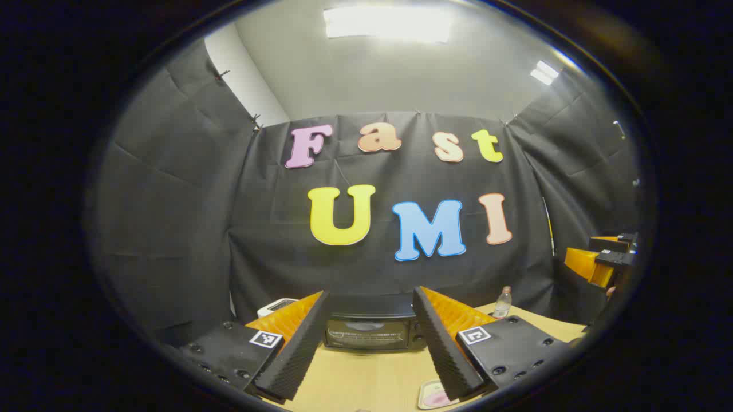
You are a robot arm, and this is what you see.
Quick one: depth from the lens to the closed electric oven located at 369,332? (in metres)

0.469 metres from the camera.

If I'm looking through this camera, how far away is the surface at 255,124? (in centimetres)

121.9 centimetres or so.

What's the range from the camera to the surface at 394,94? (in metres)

I'd say 2.129 metres.

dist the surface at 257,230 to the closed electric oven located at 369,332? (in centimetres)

roughly 81.6 centimetres

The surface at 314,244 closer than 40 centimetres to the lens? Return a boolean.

false

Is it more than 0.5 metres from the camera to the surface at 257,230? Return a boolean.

true

